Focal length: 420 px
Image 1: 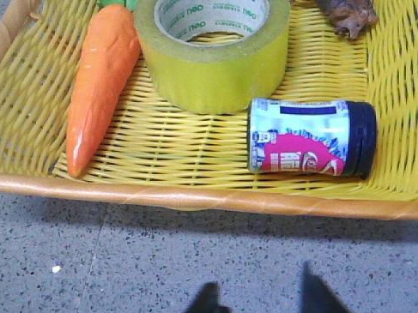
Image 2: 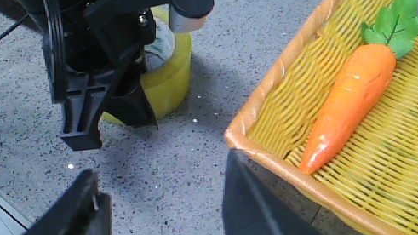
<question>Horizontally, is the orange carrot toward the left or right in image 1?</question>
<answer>left</answer>
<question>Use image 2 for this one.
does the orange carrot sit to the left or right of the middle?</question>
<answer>right</answer>
